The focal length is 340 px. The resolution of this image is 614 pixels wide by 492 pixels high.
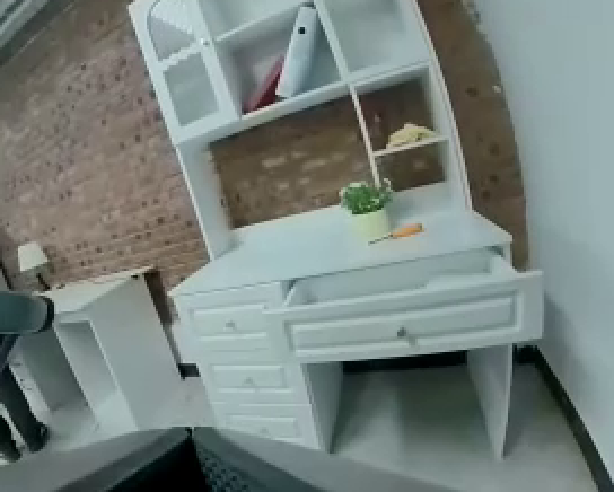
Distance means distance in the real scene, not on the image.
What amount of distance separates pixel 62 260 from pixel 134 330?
95.7 cm

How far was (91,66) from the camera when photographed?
5.060 ft

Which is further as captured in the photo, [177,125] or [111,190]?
[111,190]

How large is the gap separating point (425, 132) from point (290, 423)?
3.600ft

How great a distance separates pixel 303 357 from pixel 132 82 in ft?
5.36

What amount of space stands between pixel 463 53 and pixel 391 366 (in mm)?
1427

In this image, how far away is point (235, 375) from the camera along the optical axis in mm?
1111

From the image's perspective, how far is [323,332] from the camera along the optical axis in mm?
774

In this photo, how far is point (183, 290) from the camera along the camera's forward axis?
107.2cm

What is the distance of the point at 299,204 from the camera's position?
160.5 centimetres

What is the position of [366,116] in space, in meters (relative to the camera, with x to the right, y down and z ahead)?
(0.268, -0.546, 1.459)

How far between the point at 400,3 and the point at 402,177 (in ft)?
2.23

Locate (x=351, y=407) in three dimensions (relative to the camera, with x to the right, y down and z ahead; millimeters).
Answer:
(219, 701, 1456)

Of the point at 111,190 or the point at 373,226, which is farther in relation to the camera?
the point at 111,190

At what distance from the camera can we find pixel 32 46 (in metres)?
1.54

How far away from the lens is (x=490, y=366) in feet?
3.85

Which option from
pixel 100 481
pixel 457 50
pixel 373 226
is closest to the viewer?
pixel 100 481

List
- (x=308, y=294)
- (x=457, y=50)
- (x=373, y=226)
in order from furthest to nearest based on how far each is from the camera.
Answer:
(x=457, y=50) → (x=373, y=226) → (x=308, y=294)

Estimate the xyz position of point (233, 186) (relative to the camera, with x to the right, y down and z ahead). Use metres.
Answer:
(-0.348, -0.296, 1.627)

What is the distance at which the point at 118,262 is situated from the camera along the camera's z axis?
6.083 ft

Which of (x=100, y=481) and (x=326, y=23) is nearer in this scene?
(x=100, y=481)

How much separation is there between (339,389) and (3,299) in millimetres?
1536

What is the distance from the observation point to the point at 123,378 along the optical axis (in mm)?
1385
